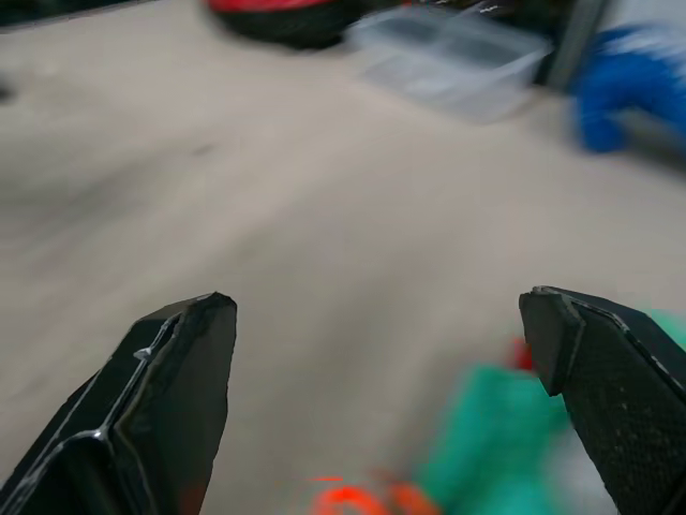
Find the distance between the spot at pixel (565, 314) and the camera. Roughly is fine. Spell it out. Eight centimetres
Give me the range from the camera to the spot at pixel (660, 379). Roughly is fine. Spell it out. Six centimetres
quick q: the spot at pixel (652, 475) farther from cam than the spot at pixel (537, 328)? No
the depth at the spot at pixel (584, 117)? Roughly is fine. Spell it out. Forty centimetres
